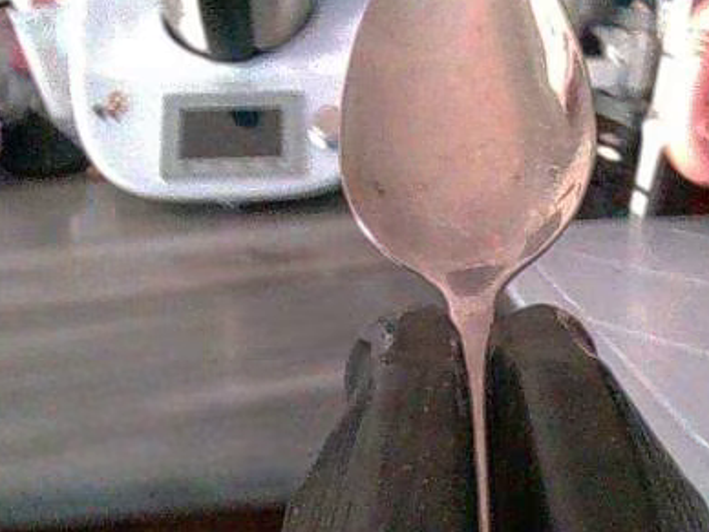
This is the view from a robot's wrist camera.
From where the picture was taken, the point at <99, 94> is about 0.674 metres away.
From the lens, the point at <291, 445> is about 0.312 metres away.
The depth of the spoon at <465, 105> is 0.119 metres.
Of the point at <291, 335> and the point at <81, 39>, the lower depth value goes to the point at <291, 335>.
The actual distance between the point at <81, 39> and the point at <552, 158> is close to 0.667 metres.
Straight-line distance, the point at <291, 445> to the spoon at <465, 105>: 0.223 metres.
